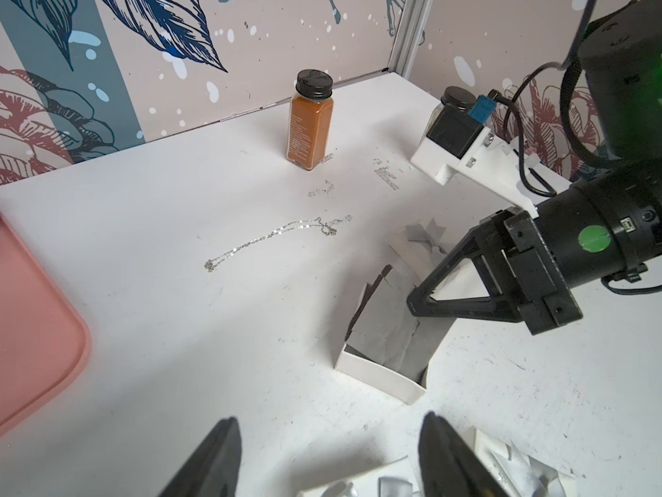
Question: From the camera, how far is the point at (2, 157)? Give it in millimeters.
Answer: The point at (2, 157) is at a depth of 341 mm.

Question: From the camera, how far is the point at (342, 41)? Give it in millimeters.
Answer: The point at (342, 41) is at a depth of 600 mm.

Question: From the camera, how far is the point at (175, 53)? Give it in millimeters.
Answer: The point at (175, 53) is at a depth of 411 mm.

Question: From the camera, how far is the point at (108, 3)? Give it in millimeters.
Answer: The point at (108, 3) is at a depth of 339 mm.

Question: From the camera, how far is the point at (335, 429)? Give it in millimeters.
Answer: The point at (335, 429) is at a depth of 245 mm.

